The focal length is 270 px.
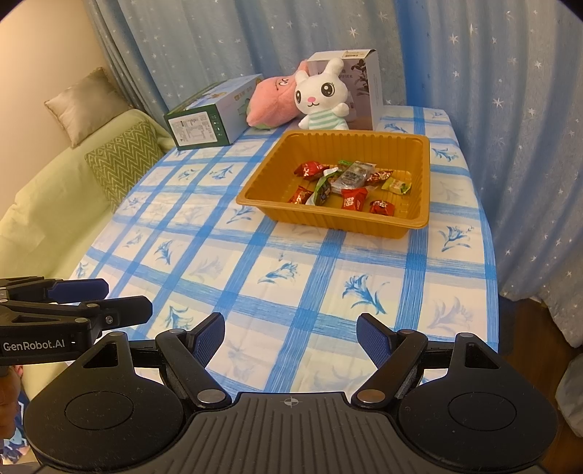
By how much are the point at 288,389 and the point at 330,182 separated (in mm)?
324

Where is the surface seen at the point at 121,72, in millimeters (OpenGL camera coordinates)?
(-1025, 1092, -1152)

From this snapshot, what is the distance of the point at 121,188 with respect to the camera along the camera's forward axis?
1195mm

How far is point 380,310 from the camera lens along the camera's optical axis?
31.2 centimetres

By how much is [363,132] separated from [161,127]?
56.75 inches

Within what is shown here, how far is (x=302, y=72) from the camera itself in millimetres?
523

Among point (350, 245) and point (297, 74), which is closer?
point (350, 245)

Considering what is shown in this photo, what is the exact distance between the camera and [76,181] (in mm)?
1090

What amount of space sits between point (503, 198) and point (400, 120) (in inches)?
15.76

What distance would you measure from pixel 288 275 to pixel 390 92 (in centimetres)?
62.5

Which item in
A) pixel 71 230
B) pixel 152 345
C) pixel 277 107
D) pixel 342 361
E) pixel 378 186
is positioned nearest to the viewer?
pixel 152 345

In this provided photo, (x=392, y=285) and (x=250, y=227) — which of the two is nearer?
(x=392, y=285)

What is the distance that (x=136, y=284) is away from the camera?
1.437 ft

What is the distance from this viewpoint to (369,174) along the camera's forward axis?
44.2 centimetres

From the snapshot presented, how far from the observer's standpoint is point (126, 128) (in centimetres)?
121.3

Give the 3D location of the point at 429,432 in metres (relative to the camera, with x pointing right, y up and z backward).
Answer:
(0.029, -0.037, -0.042)

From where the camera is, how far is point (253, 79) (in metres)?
0.70

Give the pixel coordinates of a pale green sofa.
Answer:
(54, 204)
